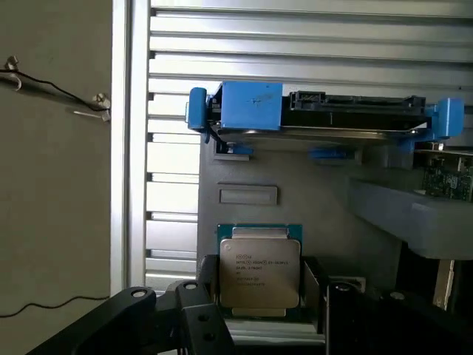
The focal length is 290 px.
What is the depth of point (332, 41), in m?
0.27
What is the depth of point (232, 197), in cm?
26.9
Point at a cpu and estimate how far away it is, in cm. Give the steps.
Pixel: (259, 272)
Edges: (257, 316), (259, 225)
Span in the image = √((259 − 257)² + (316 − 225)²) = 91 px
Physical span ≈ 4.5 cm
Depth = focal length × physical span / span in the image = 290 × 4.5 / 91 = 14.3 cm
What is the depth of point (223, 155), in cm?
24.1
